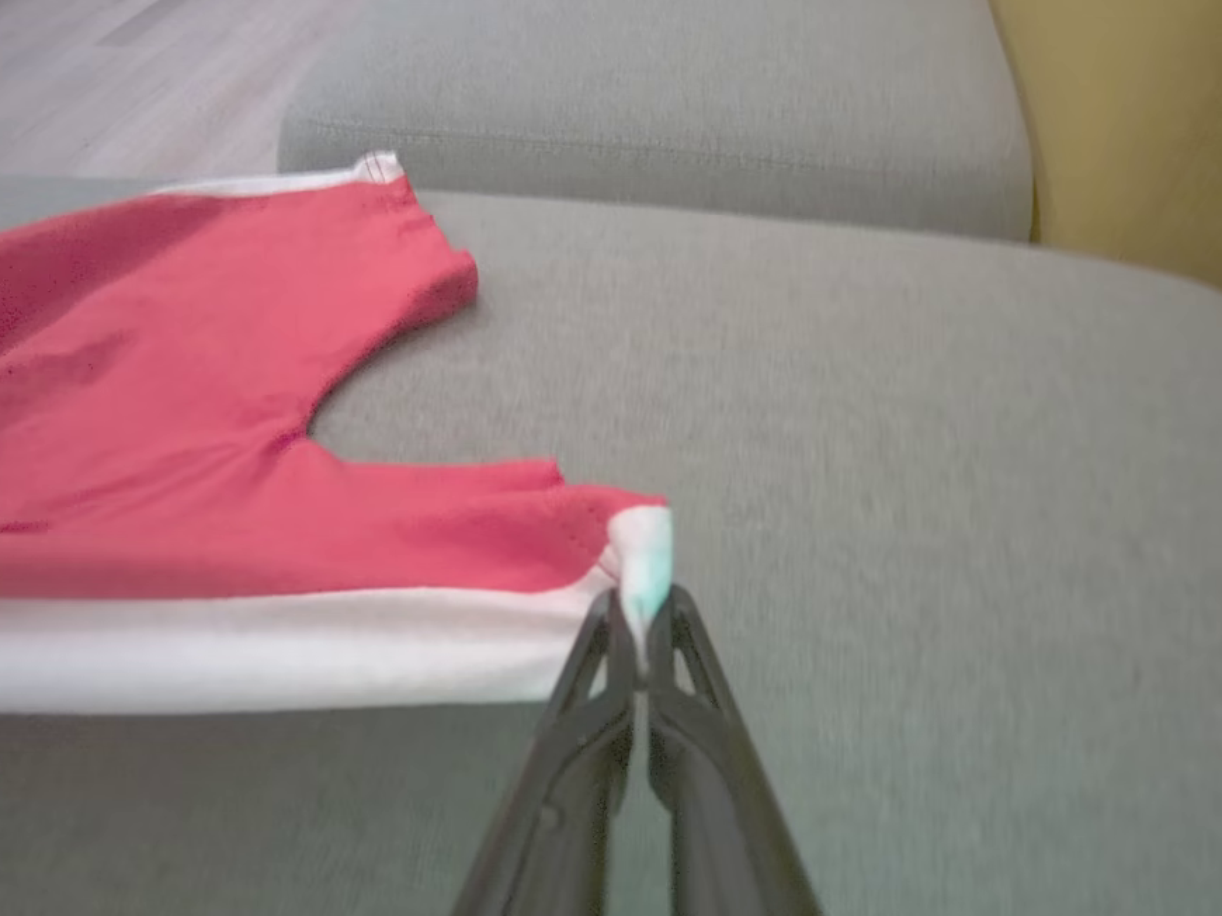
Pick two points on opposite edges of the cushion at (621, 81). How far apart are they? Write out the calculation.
Actual size ≈ 50.5 cm
Opposite edges: (324, 55), (1020, 116)
Size in the image = √((1020 − 324)² + (116 − 55)²) = 699 px
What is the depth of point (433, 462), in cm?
23.6
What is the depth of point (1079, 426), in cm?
26.1
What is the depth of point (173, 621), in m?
0.160
